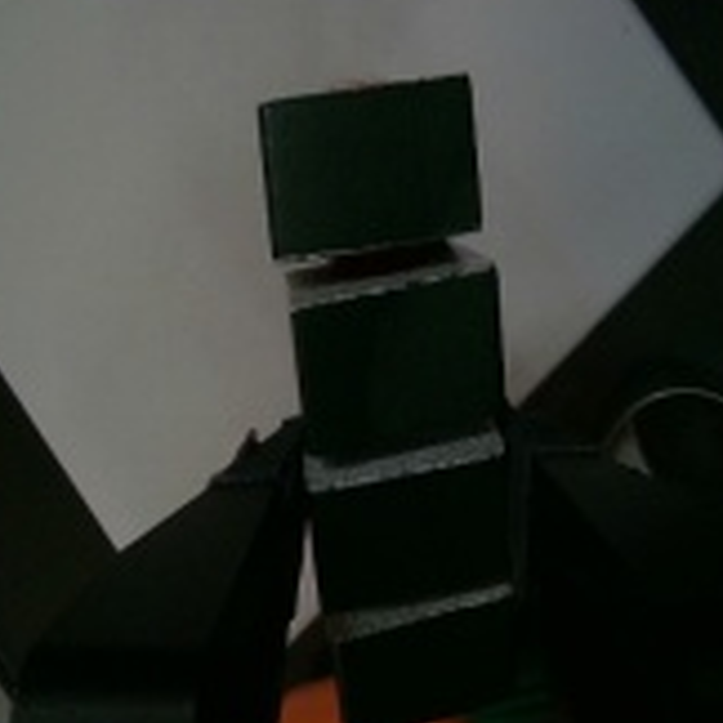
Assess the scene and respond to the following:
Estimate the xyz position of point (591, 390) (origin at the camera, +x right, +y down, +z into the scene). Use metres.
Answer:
(0.083, 0.008, 0.253)

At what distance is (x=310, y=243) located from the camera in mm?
116

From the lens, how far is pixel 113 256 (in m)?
0.299

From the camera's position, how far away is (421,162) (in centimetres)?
11.7

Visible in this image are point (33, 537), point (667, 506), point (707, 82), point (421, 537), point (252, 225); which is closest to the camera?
point (667, 506)

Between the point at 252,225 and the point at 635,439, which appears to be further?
the point at 252,225

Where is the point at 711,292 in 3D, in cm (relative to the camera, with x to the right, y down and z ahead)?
(11.9, -1.8, 23.5)

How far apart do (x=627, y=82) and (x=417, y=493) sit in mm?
165

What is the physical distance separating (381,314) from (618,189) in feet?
0.509

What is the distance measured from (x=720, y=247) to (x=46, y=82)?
26.9 centimetres

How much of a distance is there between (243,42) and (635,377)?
0.172 metres

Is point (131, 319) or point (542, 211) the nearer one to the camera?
point (542, 211)

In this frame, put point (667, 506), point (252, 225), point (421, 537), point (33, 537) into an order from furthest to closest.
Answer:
point (33, 537), point (252, 225), point (421, 537), point (667, 506)

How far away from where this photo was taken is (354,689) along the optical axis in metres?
0.117

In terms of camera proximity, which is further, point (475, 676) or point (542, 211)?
point (542, 211)

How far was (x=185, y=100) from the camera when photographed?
27.9cm

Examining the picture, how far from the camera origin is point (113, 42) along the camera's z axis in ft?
0.931

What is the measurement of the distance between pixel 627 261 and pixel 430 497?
0.155 meters

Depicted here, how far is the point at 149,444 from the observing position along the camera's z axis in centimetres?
30.9

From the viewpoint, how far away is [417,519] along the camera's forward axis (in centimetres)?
11.5

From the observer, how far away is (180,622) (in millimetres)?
78

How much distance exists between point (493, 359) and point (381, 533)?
2.9cm

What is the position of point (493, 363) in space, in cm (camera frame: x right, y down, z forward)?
(2.2, 0.0, 11.7)
